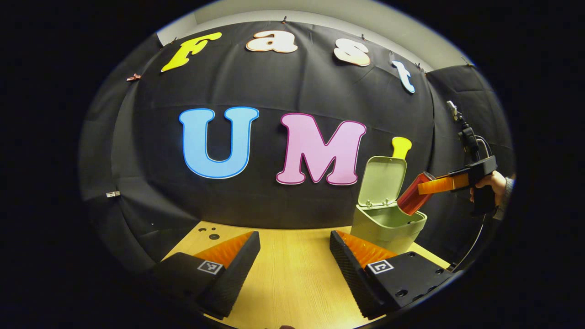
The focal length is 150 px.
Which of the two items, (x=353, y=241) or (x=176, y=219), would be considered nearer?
(x=353, y=241)

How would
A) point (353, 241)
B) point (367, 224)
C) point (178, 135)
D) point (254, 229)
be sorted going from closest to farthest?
point (353, 241) < point (367, 224) < point (178, 135) < point (254, 229)

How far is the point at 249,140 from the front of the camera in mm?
528

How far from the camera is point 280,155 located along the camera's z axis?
557 mm

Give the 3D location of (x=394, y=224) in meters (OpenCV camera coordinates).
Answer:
(0.406, 0.254, 0.441)

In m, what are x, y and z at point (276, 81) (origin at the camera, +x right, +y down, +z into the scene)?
(-0.062, -0.389, 0.479)

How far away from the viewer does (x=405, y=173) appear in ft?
2.194

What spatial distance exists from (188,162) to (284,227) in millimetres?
559

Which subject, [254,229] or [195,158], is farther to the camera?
[254,229]

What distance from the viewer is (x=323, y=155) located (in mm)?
573

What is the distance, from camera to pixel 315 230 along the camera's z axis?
720 millimetres

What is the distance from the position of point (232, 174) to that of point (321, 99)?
496mm

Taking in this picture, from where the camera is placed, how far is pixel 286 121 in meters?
0.524

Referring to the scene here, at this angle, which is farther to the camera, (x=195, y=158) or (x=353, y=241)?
(x=195, y=158)

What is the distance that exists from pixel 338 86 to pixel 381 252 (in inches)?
25.49

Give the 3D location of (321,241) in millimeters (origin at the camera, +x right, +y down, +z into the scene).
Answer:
(143, 403, 618)

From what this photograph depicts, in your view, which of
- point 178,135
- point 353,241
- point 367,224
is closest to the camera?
point 353,241

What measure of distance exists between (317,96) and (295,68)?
17.2 cm

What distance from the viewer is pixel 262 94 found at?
487 mm

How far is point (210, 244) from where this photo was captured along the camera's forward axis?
50.0 centimetres

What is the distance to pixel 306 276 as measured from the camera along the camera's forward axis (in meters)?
0.382

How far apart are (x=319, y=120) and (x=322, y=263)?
25.44 inches

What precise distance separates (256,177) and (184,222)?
0.541 metres
